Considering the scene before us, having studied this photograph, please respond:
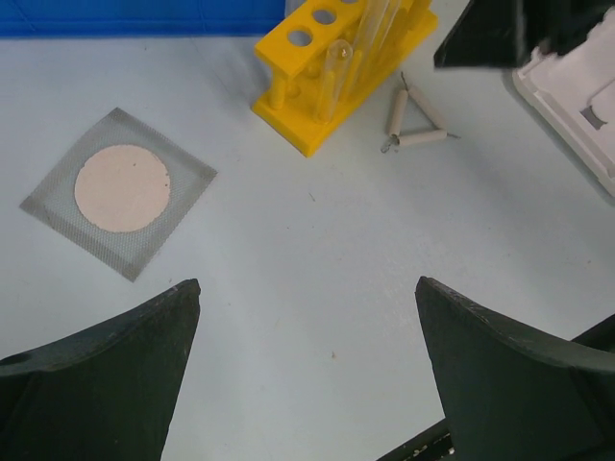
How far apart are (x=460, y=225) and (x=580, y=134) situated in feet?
0.607

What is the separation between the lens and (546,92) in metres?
0.426

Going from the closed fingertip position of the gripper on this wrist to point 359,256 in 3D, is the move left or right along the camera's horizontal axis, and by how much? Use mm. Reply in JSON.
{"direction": "right", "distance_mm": 49}

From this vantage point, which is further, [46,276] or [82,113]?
[82,113]

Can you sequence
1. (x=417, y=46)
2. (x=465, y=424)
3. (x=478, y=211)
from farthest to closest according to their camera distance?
1. (x=417, y=46)
2. (x=478, y=211)
3. (x=465, y=424)

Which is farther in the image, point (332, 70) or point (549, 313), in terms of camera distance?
point (549, 313)

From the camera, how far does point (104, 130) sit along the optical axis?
36.0 centimetres

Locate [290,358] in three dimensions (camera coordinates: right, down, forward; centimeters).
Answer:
(-1.8, 11.1, 33.1)

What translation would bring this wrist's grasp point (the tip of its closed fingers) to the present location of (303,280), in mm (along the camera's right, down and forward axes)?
(-5, 26, 200)

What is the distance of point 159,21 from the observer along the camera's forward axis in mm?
368

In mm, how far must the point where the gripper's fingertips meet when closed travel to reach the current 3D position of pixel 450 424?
70

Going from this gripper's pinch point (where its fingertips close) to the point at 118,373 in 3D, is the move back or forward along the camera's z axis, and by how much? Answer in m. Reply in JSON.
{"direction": "back", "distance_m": 0.063}

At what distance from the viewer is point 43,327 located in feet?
1.022

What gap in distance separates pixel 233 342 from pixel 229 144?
19.0 cm

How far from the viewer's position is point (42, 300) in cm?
31.6

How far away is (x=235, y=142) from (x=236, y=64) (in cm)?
9.1

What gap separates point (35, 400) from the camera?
6.0cm

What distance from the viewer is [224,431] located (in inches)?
12.20

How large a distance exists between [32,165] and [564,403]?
1.381 feet

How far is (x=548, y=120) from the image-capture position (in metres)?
0.422

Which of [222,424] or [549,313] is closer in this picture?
[222,424]

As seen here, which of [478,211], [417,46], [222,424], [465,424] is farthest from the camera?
[417,46]

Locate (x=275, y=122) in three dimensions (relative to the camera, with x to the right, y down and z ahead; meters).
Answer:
(-0.036, -0.111, 0.375)

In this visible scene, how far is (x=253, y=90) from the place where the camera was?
1.283 feet

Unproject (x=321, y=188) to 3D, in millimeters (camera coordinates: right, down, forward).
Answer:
(10, -44, 374)

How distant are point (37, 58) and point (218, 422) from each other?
0.390 meters

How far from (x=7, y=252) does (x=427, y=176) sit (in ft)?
1.308
